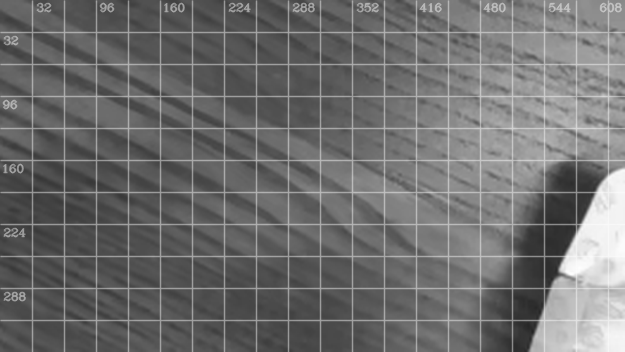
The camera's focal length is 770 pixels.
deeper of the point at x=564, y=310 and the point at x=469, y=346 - the point at x=469, y=346
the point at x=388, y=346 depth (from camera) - 20.5 cm
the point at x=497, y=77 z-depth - 19.9 cm
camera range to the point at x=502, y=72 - 19.9 cm
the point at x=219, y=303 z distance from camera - 20.6 cm
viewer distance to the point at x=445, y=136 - 20.1 cm
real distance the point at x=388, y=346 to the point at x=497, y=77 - 7.5 cm
